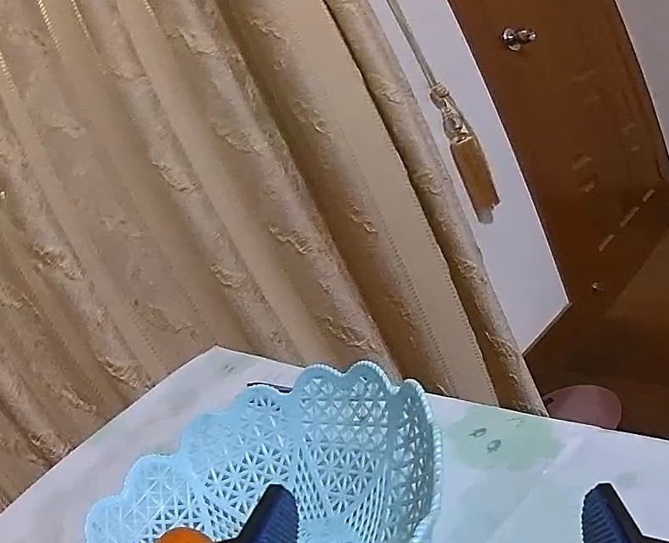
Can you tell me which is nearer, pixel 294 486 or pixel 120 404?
pixel 294 486

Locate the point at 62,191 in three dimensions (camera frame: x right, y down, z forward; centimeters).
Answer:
(-43.6, -14.2, 74.1)

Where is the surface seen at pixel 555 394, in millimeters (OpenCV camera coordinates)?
(621, 341, 1341)

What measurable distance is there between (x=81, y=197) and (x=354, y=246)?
1.586 feet

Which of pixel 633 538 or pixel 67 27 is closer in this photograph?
pixel 633 538

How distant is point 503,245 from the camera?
1300 millimetres

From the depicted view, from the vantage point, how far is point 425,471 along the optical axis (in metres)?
0.169

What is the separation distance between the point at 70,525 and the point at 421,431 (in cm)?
37.1

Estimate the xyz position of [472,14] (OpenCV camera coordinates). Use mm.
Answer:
(340, -727, 1282)

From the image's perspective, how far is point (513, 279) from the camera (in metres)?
1.313

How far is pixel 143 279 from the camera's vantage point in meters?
0.819

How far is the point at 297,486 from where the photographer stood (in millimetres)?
250

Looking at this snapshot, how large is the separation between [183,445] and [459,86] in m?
1.186

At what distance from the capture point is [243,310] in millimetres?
835

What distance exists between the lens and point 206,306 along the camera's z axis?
0.858 metres

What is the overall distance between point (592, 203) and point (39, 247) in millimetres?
1548

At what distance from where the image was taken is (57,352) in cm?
73.8

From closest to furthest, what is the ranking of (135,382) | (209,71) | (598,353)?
1. (135,382)
2. (209,71)
3. (598,353)

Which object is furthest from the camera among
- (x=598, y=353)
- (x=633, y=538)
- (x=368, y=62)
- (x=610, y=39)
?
(x=610, y=39)

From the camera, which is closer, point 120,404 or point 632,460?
point 632,460

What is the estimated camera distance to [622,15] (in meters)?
1.746

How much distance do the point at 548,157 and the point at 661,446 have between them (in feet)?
4.645

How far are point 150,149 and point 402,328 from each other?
21.55 inches
